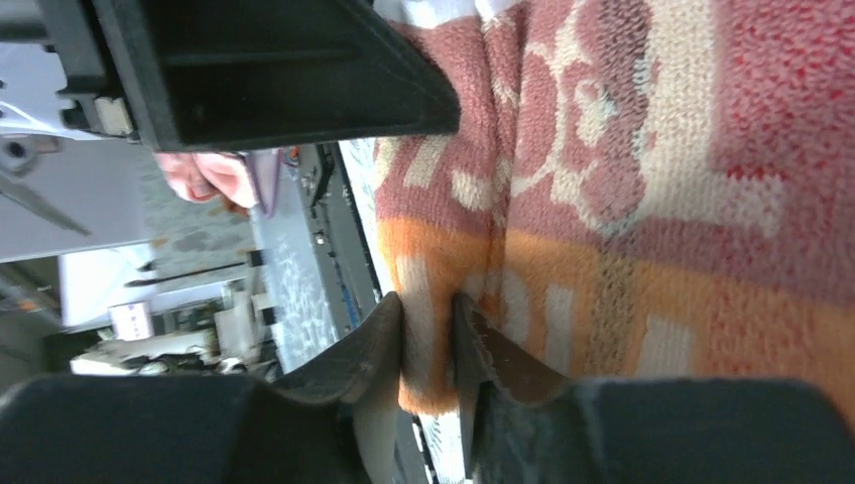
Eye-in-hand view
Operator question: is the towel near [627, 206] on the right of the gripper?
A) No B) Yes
B) Yes
